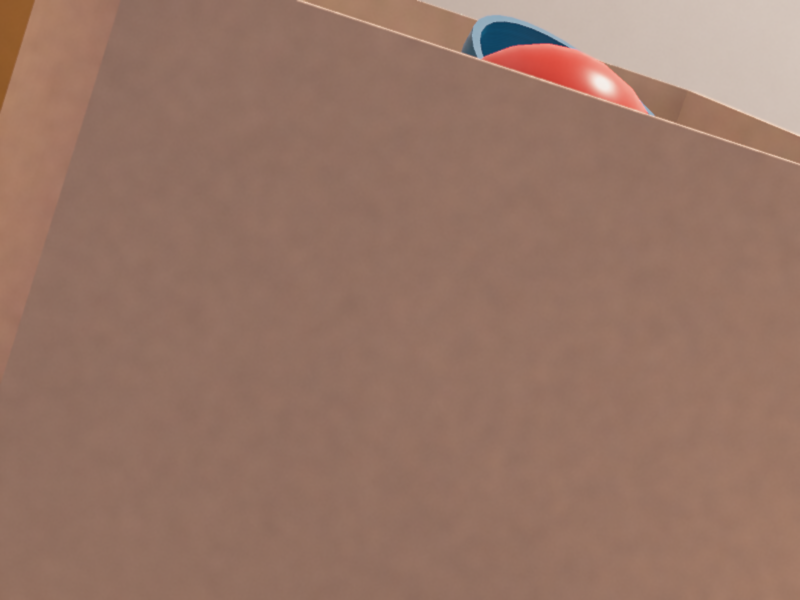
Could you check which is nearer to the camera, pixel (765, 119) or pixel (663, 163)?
Pixel (663, 163) is closest.
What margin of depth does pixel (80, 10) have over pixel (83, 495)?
Around 3.7 inches deeper.
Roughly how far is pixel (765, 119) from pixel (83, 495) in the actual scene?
They're about 116.7 inches apart.
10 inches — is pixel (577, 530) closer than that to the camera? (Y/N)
N.
